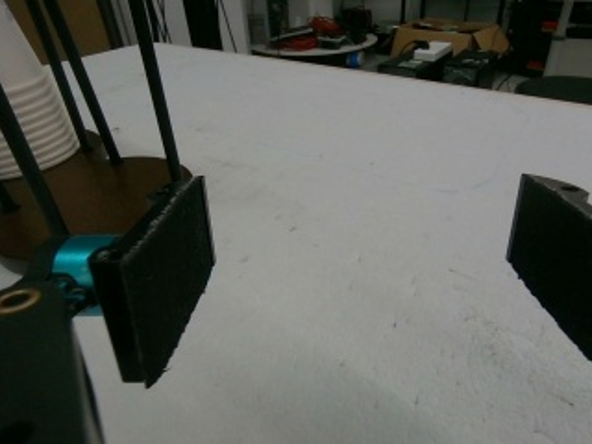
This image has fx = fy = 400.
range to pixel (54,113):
0.271 m
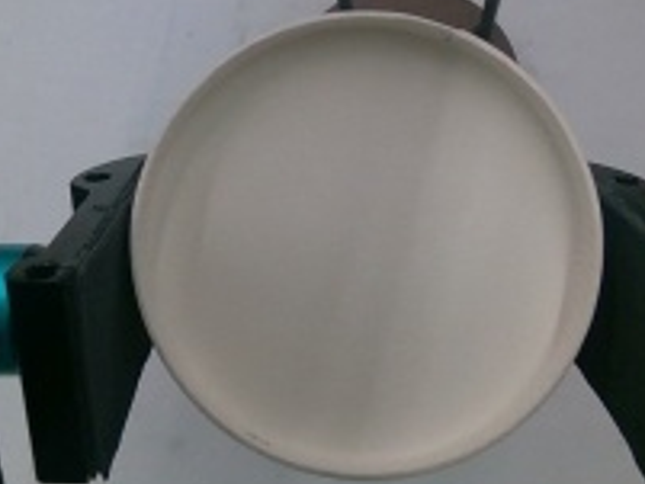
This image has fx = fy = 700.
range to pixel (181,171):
0.083 m
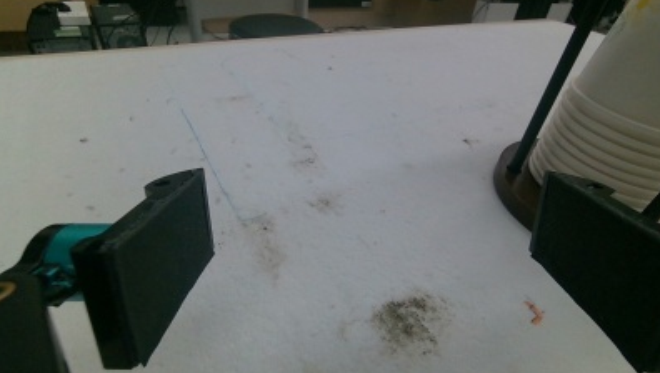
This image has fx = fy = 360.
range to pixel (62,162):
0.201 m
